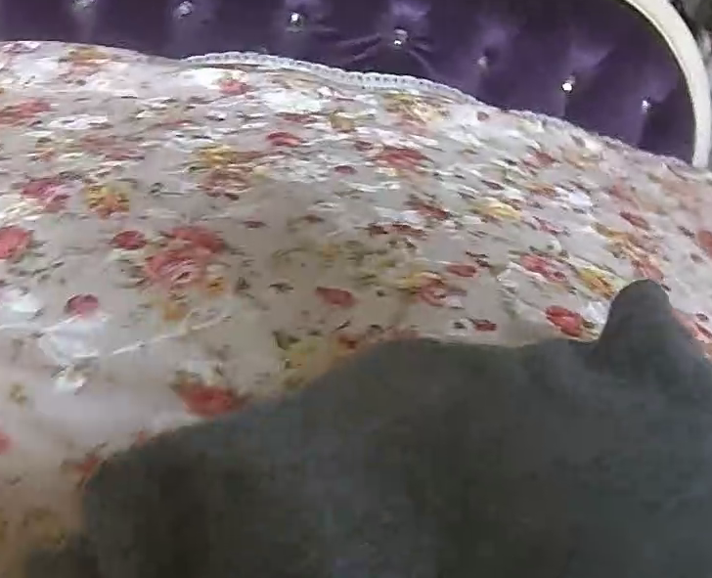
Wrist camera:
Operator: Which is the more distant of the small grey fleece garment at (512, 476) and the spot at (290, 39)? Answer in a sentence.
Robot: Of the pair the small grey fleece garment at (512, 476) and the spot at (290, 39), the one farther out is the spot at (290, 39).
Operator: Tell me the distance from the camera to the floral bedspread at (22, 232). Report lengths in inches. Answer in a sentence.
Robot: In this image, the depth of the floral bedspread at (22, 232) is roughly 11.9 in.
Operator: the spot at (552, 137) or the spot at (159, 241) nearer to camera
Answer in a sentence.
Robot: Of the spot at (159, 241) and the spot at (552, 137), the one nearer the lens is the spot at (159, 241).
Operator: Is the spot at (416, 198) more than 20 in from where the picture was taken? True or false?
Robot: False
Operator: So which is further, the spot at (645, 62) or the spot at (129, 292)? Answer in a sentence.
Robot: Between the spot at (645, 62) and the spot at (129, 292), the one lying at greater depth is the spot at (645, 62).
Operator: What's the distance from my viewpoint to the spot at (242, 574)? Report lengths in inches. Answer in a sentence.
Robot: In this image, the depth of the spot at (242, 574) is roughly 5.3 in.
